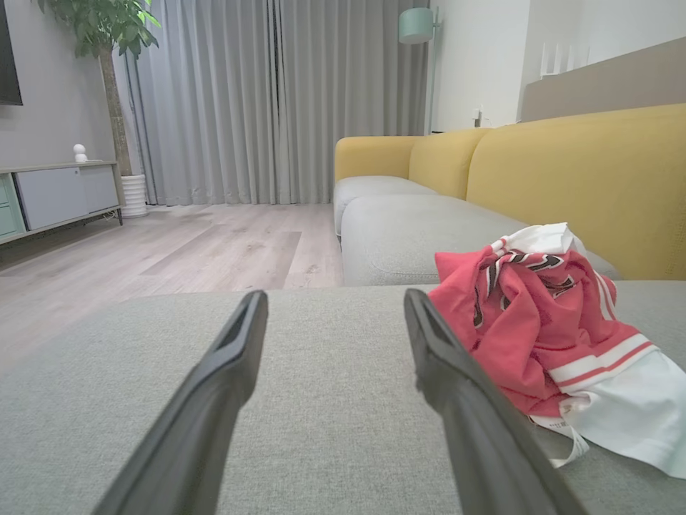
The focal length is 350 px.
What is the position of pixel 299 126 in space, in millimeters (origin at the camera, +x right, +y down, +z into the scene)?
(-460, -1360, 3673)

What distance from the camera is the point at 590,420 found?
0.23 metres

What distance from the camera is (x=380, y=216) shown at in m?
1.15

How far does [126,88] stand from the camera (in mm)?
3476

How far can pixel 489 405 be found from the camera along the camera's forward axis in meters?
0.07

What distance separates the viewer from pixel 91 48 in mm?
2763

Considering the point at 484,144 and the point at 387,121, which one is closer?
the point at 484,144

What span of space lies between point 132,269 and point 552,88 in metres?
2.18

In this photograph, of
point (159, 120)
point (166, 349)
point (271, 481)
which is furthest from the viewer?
point (159, 120)

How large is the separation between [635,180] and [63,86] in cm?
352.2

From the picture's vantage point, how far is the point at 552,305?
0.807ft

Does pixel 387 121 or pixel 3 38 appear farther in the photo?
pixel 387 121

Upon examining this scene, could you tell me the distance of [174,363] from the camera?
32.3 cm

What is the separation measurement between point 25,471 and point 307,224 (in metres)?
2.63

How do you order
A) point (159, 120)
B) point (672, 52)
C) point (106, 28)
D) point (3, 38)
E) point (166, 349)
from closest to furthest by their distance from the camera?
point (166, 349)
point (672, 52)
point (3, 38)
point (106, 28)
point (159, 120)

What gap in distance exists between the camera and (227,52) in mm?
3456

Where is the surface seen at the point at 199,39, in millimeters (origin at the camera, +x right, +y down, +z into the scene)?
(-1406, -2140, 3413)

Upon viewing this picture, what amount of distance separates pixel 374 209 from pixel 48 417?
1.11 meters

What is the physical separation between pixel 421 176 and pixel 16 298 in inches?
92.25

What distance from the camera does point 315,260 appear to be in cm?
187.7

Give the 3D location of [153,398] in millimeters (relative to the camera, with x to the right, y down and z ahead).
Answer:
(-157, 117, 277)

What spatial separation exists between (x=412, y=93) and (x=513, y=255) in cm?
380.0

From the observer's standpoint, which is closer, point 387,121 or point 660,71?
point 660,71
